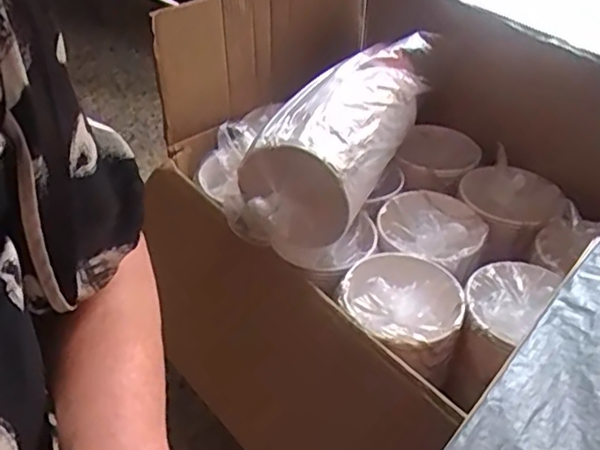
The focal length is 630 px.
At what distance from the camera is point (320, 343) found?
2.656 ft

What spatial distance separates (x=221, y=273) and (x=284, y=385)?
0.184m

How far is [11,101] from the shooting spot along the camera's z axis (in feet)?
0.898

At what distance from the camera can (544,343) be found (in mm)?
510

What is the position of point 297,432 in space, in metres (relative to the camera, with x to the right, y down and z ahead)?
(-0.003, 0.265, 0.799)

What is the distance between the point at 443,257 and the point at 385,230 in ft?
0.359

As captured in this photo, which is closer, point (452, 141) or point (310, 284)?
point (310, 284)

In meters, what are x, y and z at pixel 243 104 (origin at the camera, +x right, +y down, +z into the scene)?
(-0.096, -0.207, 1.076)

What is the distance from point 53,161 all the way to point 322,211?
1.591 feet

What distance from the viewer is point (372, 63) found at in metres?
0.932

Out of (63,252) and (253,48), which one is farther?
(253,48)

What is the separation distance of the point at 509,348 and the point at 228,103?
0.593 metres

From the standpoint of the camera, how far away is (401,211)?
95.7 cm

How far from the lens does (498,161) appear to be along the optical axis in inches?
40.10

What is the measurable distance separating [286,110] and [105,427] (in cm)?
60.8

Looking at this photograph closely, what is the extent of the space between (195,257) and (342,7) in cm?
53.0

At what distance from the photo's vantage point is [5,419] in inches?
9.84

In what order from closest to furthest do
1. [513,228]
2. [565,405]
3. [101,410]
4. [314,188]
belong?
[101,410] → [565,405] → [314,188] → [513,228]

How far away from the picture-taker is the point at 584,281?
0.562m

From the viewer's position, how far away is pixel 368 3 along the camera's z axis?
1.112 m

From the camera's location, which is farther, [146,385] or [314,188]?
[314,188]

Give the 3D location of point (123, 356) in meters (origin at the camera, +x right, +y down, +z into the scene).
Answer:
(-0.098, 0.072, 0.346)

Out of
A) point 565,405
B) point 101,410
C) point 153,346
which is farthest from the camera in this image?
point 565,405
